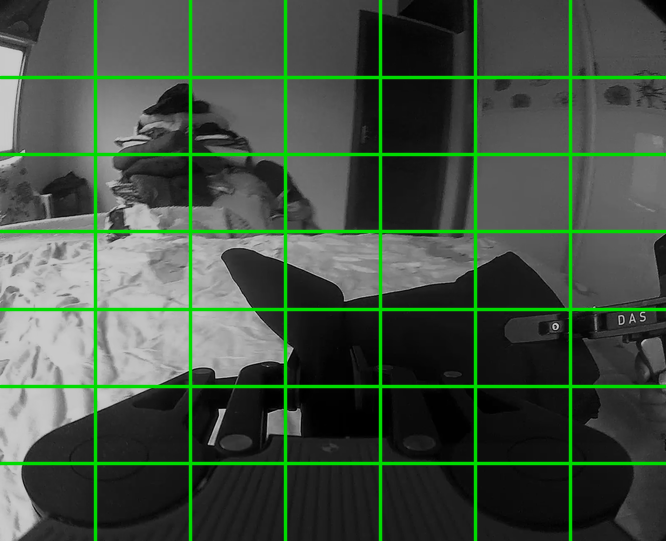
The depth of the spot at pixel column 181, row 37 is 1.74 m.
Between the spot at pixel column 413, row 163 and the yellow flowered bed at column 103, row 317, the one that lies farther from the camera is the spot at pixel column 413, row 163.
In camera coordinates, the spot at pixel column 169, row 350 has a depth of 0.29 m.
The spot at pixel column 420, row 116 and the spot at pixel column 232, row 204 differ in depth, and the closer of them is the spot at pixel column 232, row 204.
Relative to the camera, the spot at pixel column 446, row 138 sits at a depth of 2.39 m.
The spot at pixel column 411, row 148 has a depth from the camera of 2.39 m.
